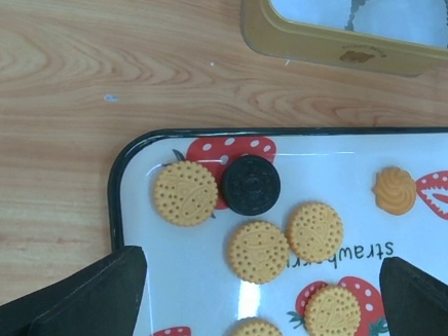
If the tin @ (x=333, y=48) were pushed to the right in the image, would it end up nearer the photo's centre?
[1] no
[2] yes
[1] no

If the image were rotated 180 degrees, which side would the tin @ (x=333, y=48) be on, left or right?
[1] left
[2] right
[1] left

